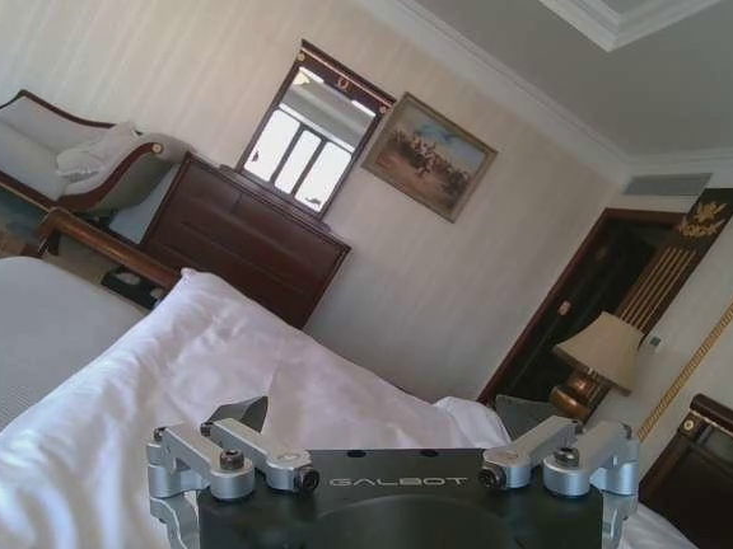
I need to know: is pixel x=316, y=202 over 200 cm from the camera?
Yes.
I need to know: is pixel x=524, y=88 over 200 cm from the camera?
Yes.
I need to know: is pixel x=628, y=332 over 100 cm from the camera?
Yes.
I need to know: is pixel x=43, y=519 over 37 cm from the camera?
Yes.
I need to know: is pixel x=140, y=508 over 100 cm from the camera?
No.
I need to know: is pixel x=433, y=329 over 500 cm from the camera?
No.
